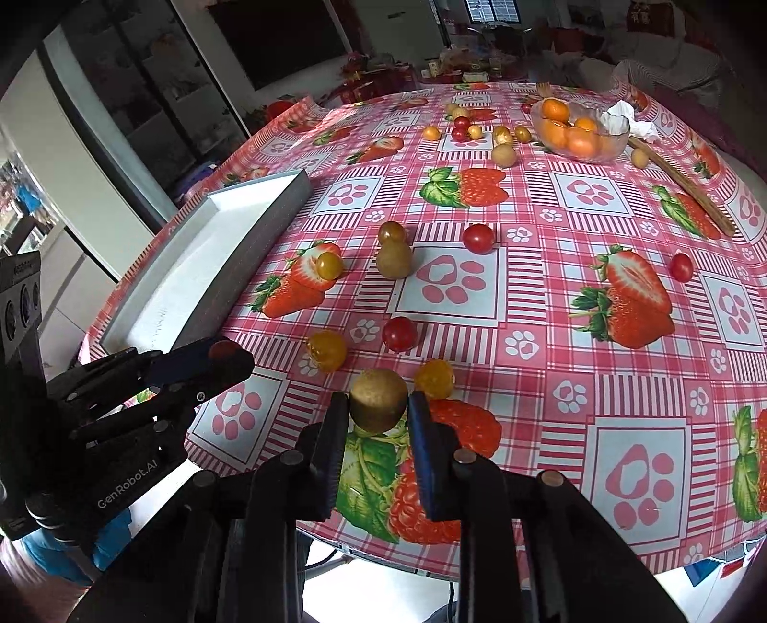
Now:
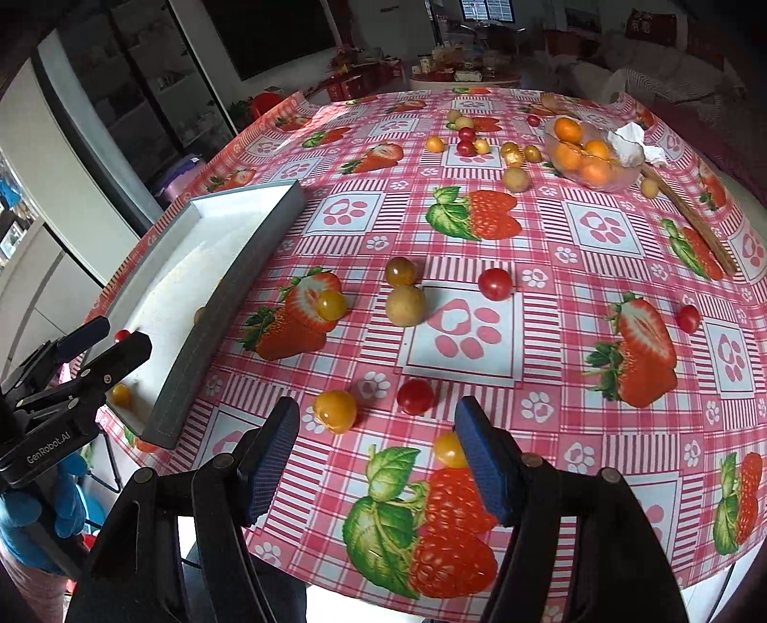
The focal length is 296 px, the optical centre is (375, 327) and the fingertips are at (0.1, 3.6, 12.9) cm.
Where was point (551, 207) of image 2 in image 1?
[538, 177]
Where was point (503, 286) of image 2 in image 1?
[485, 239]
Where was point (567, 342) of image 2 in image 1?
[551, 288]
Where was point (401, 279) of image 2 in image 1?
[392, 239]
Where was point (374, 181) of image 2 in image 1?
[375, 168]
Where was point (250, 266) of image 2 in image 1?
[260, 243]
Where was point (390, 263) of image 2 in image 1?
[383, 227]
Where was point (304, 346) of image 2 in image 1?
[305, 303]
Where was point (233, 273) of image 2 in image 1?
[242, 249]
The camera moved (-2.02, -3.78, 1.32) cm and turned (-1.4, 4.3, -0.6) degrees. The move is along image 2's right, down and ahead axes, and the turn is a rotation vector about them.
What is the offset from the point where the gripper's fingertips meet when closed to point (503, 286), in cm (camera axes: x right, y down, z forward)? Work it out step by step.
In image 1: (485, 239)
Lens distortion: too large to triangulate
Depth ≈ 17.3 cm
Right of the camera ≈ 8.1 cm
Down from the camera ≈ -2.6 cm
Offset = (right, down, depth) − fingertips = (8.1, -2.6, 17.3) − (0.1, 3.6, 12.9) = (8.0, -6.2, 4.4) cm
Between the fingers? no
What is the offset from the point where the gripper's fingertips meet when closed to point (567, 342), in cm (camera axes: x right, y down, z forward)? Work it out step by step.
In image 1: (551, 288)
Lens distortion: too large to triangulate
Depth ≈ 15.7 cm
Right of the camera ≈ 12.0 cm
Down from the camera ≈ 1.0 cm
Offset = (right, down, depth) − fingertips = (12.0, 1.0, 15.7) − (0.1, 3.6, 12.9) = (11.9, -2.6, 2.8) cm
Between the fingers? no
